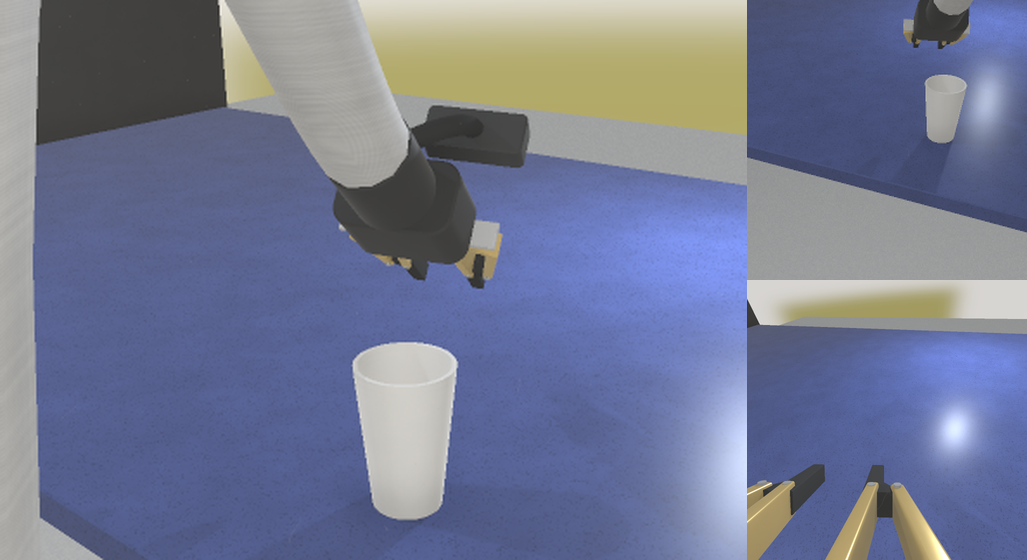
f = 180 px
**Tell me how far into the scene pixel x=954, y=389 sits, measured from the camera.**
I'd say 16.7 inches.

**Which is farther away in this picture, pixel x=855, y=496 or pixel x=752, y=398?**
The more distant is pixel x=752, y=398.

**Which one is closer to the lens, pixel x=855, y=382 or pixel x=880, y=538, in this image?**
The closer one is pixel x=880, y=538.

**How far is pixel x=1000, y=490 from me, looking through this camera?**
Roughly 9.2 inches.

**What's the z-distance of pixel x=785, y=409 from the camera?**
Depth: 16.2 inches.

